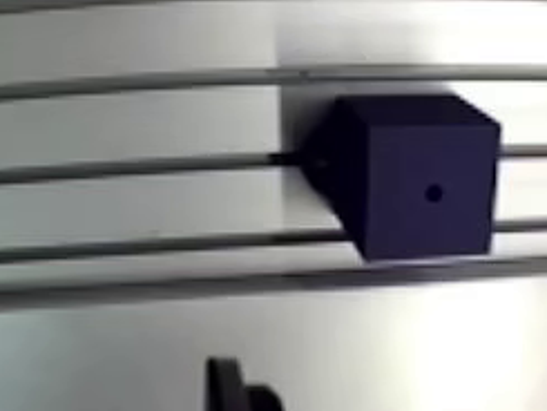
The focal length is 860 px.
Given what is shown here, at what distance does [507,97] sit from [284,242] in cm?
16.6

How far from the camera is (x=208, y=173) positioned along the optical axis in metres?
0.50

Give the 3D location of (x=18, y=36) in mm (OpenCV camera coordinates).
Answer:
(-138, -95, 452)

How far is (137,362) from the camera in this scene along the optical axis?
1.718 feet

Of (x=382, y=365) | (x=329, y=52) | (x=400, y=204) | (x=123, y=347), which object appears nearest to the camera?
(x=400, y=204)

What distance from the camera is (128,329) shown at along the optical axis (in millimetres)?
514

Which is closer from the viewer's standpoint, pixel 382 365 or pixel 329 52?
pixel 329 52

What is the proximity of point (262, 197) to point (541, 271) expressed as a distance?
19.7cm

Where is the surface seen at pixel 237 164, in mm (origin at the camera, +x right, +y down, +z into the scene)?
(-21, -24, 505)

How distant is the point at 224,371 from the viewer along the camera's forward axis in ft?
0.50

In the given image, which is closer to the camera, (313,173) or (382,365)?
(313,173)

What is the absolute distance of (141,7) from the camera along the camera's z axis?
0.46 meters

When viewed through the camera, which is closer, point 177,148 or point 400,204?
point 400,204

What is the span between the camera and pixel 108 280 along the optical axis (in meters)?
0.51

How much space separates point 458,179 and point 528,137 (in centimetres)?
10.2

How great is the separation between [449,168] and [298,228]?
11.3cm

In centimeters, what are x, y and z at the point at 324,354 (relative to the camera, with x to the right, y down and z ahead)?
(3.3, 9.4, 54.3)

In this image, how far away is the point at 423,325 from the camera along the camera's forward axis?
55.0cm

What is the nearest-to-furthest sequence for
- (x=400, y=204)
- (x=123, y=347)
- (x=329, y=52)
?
(x=400, y=204) < (x=329, y=52) < (x=123, y=347)

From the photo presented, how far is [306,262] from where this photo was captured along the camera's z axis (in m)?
0.53

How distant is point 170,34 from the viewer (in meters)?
0.47

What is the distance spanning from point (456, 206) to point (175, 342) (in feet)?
0.63

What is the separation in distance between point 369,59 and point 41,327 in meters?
0.25
